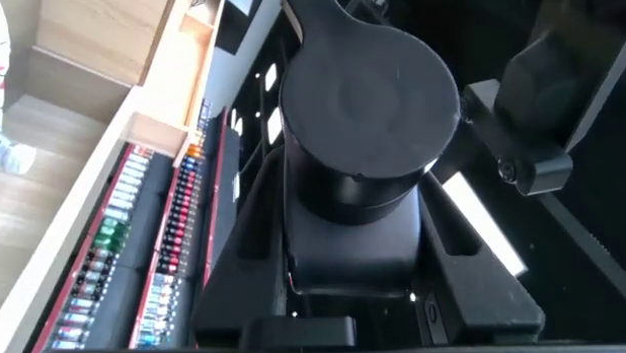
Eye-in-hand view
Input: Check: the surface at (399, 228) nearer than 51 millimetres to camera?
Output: no
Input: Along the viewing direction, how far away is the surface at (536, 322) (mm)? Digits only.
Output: 66
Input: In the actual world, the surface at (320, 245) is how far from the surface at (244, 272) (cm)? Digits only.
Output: 1.9
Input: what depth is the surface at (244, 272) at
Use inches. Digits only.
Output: 3.0
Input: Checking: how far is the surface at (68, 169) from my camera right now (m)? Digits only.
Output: 0.810
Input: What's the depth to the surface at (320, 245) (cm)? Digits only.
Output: 8.3
